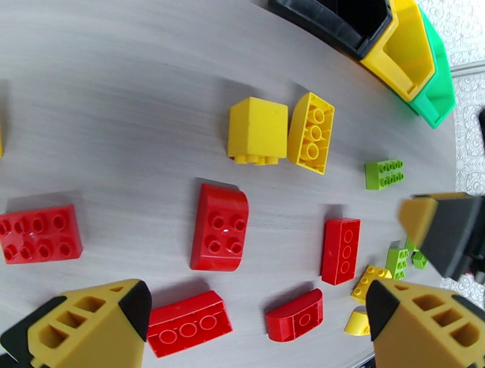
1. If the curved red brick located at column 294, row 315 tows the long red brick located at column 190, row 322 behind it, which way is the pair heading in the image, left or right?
Right
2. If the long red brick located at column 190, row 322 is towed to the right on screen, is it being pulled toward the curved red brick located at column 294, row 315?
Yes
